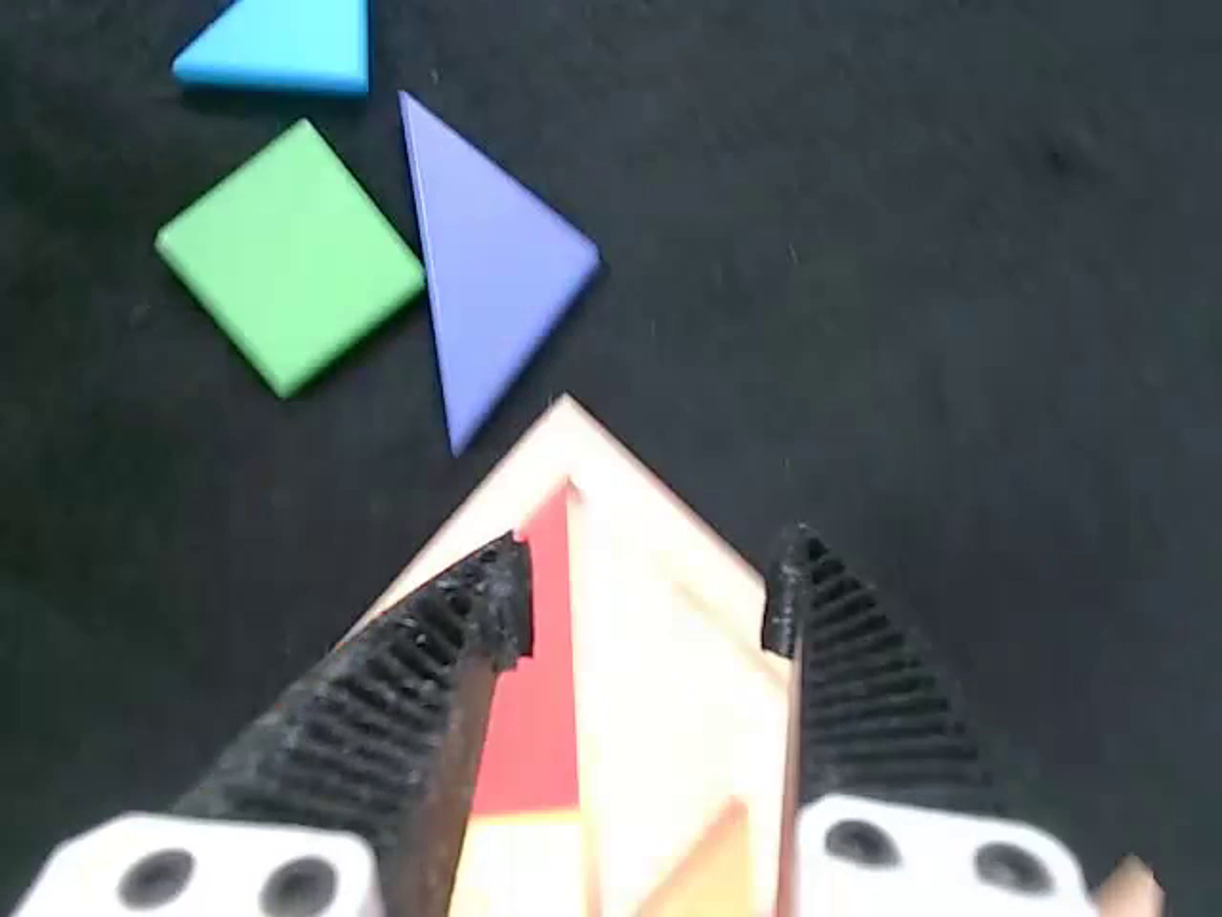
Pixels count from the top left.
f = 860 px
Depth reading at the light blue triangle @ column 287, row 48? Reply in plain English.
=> Roughly 166 millimetres.
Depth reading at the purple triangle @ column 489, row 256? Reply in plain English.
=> Roughly 179 millimetres.
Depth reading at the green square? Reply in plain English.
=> Roughly 168 millimetres.
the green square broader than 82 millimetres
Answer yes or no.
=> no
